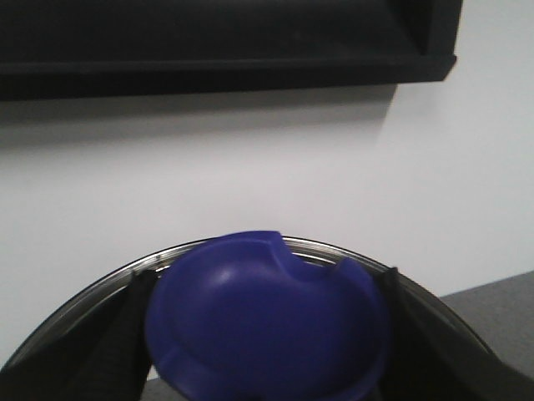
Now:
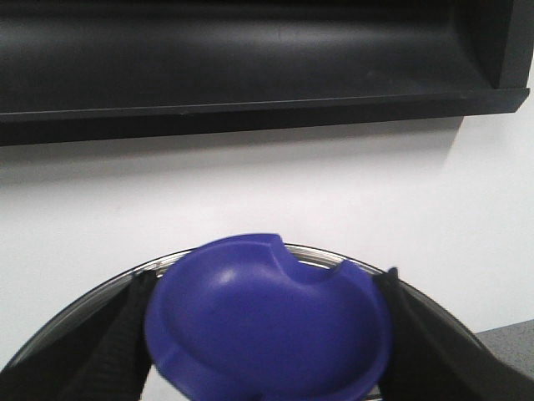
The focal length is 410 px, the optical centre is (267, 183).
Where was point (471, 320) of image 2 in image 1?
hidden
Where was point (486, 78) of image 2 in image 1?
[414, 44]
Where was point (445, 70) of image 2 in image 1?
[375, 35]
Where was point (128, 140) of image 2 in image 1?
[32, 105]
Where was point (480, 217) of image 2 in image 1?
[413, 187]
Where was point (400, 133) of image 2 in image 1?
[333, 101]
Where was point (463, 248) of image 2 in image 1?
[397, 217]
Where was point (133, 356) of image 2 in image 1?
on the gripper
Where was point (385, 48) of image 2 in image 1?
[313, 10]
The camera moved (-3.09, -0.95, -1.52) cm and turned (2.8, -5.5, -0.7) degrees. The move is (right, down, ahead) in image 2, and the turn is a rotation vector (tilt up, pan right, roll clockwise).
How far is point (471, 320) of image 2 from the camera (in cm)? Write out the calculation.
Match in image 1: hidden, so can't triangulate
Estimated depth ≈ 54.1 cm
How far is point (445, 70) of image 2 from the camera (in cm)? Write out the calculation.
Match in image 1: (375, 35)
Lens distortion: small
Without the rotation = (375, 35) rotated by (-2.8, 5.5, 0.7) degrees = (418, 55)
Disparity in x = 418 - 445 = -27 px
Pixels from centre = 418 - 267 = 151 px
Depth = (focal length · move right - pixels from centre · move ahead) / disparity = (410 · (-3.09) - 151 · (-1.52)) / (-27) = (-1266.9 - (-229.52)) / (-27) = -1037.38 / (-27) = 38.4 cm
